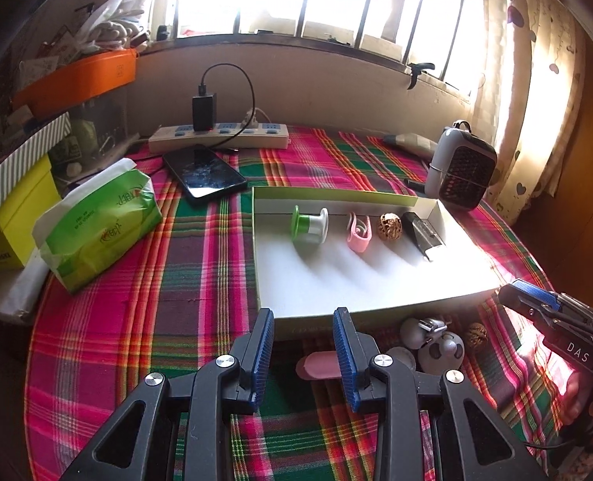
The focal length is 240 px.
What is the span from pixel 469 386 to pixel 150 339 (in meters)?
0.193

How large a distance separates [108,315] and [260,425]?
15.0 centimetres

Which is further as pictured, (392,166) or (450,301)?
(392,166)

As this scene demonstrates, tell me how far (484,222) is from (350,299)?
35.7cm

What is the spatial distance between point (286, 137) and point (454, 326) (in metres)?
0.375

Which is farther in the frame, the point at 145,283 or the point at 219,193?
the point at 219,193

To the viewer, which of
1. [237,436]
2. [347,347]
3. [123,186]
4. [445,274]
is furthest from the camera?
[445,274]

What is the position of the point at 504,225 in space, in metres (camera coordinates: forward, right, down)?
(0.370, 0.443, -0.040)

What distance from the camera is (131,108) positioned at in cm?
39.6

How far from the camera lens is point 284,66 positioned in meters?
0.436

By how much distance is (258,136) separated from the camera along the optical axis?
382 millimetres

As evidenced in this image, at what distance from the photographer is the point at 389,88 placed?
1.623 feet

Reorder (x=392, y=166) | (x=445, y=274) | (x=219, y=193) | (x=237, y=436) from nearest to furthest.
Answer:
(x=237, y=436) → (x=445, y=274) → (x=219, y=193) → (x=392, y=166)

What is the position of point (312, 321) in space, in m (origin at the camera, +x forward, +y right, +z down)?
(0.145, 0.010, 0.051)

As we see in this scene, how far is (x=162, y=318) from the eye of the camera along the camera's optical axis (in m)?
0.160

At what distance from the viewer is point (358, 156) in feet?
1.437

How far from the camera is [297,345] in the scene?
162mm

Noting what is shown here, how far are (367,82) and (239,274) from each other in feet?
1.811

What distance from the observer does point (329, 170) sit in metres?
0.360

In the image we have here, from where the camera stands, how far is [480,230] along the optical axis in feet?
1.065

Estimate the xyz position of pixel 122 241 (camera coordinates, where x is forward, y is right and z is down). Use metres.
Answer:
(0.186, -0.165, -0.001)

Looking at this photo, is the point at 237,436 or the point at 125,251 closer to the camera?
the point at 237,436

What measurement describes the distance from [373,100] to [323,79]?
0.139 meters
